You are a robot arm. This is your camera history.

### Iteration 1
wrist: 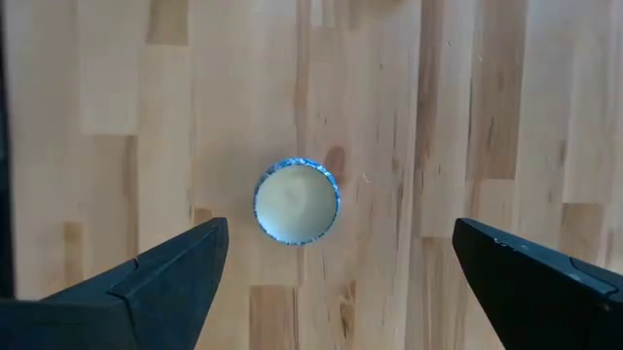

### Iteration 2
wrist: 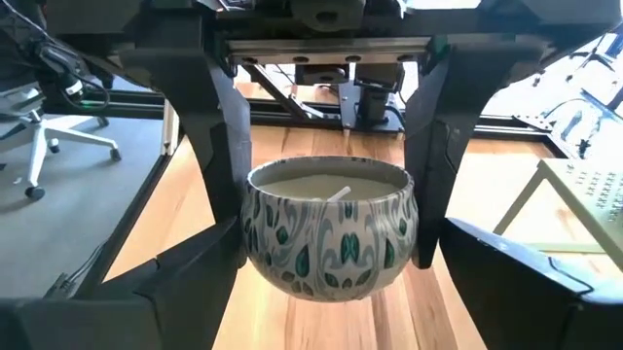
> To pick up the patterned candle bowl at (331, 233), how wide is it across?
~0.055 metres
